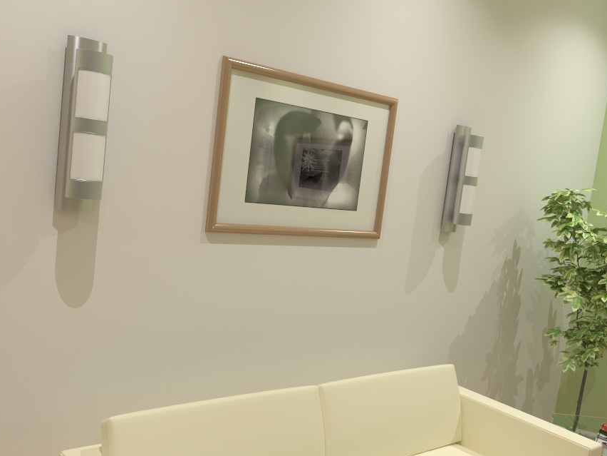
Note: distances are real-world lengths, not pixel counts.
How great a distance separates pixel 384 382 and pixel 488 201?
4.63 ft

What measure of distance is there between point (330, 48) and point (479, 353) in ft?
6.99

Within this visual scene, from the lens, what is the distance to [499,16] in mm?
3548

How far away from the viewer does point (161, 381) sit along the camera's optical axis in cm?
253

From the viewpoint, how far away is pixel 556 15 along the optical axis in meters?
3.89

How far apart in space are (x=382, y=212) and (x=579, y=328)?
166 cm

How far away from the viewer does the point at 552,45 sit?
3.91 metres

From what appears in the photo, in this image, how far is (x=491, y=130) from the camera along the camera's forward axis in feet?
12.0

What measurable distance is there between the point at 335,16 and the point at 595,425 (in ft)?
8.23

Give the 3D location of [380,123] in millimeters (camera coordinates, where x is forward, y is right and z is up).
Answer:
(3090, 377, 509)

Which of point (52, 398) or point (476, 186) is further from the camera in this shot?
point (476, 186)

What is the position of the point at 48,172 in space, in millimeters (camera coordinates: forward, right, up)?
(2156, -864, 188)

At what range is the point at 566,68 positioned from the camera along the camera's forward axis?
159 inches

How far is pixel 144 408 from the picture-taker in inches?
98.5

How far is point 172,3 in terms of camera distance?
7.70 feet

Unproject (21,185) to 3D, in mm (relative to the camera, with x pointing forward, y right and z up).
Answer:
(2109, -935, 139)

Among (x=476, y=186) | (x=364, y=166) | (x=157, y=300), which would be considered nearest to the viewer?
(x=157, y=300)

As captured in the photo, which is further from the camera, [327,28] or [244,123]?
[327,28]

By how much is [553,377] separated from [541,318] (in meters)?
0.54

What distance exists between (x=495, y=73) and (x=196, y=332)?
2242 millimetres

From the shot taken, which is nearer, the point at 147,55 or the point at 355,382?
the point at 147,55

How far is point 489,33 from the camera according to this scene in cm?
352

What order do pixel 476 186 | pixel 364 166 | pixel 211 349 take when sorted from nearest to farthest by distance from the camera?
pixel 211 349 < pixel 364 166 < pixel 476 186
